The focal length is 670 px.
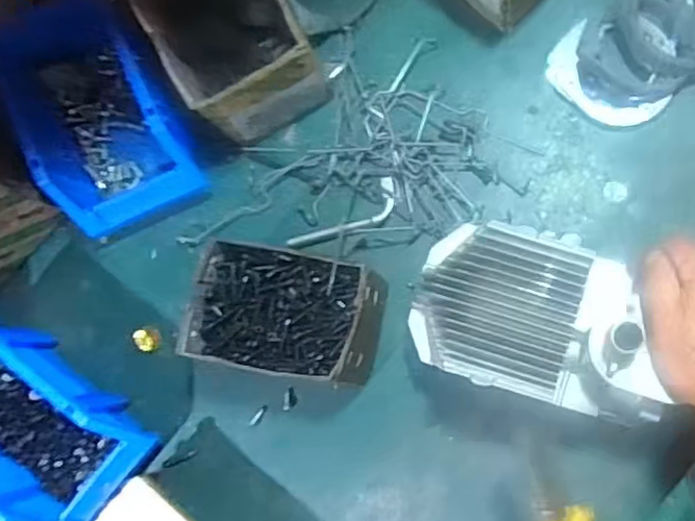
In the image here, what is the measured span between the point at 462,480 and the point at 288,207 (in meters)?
0.301

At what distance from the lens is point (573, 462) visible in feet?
1.823

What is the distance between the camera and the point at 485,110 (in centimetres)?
62.7

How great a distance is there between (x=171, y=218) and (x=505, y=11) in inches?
14.14

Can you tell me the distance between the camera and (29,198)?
26.45 inches

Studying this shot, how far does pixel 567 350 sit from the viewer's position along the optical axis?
19.01 inches

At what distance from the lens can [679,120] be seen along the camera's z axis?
0.578 metres

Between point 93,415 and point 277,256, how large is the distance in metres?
0.206

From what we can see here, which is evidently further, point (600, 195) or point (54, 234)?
point (54, 234)

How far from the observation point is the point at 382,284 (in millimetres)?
625

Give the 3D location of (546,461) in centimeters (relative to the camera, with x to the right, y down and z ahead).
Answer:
(17.7, 17.9, 56.1)

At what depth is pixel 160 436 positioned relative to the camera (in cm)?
64.0

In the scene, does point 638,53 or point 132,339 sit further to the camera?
point 132,339

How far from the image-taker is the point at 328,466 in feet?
2.022

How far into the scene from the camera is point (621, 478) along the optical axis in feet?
1.798

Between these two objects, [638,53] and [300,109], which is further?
[300,109]

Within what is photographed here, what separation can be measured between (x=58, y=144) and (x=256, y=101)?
0.704ft

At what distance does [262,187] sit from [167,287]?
0.129 meters

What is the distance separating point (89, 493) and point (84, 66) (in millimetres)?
395

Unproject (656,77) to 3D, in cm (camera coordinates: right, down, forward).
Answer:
(28.2, -16.8, 57.6)

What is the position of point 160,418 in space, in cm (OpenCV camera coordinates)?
(-16.6, 14.9, 66.1)
